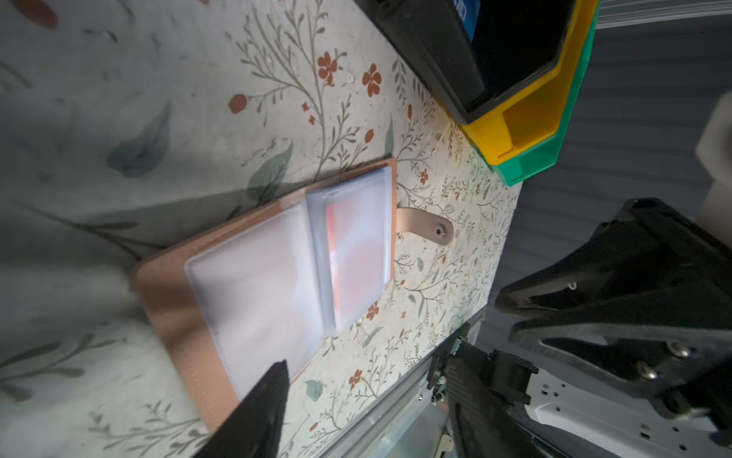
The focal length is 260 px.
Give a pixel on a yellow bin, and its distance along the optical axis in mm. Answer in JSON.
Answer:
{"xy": [526, 123], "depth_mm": 277}

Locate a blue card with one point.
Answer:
(469,15)

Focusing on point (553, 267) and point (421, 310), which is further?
point (421, 310)

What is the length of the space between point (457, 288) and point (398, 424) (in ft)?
0.700

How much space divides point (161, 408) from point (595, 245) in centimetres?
22.0

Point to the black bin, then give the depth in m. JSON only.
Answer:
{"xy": [431, 59], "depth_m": 0.136}

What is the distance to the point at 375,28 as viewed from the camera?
146 mm

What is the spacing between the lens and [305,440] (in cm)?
20.1

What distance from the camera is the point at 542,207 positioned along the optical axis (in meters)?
0.682

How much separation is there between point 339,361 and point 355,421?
0.334 ft

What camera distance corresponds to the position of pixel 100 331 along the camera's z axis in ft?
0.284

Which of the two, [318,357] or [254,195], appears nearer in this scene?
[254,195]

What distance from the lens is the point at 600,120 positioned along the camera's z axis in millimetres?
621

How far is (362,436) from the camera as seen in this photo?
0.290 m

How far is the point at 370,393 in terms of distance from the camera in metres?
0.271

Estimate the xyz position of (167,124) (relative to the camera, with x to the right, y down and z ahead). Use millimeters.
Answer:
(-66, -33, 86)

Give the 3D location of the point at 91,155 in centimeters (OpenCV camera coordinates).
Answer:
(-8.0, -2.0, 7.5)

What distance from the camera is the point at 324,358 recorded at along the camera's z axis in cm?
19.2

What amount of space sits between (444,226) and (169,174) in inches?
6.43

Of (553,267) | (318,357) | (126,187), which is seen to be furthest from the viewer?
(318,357)
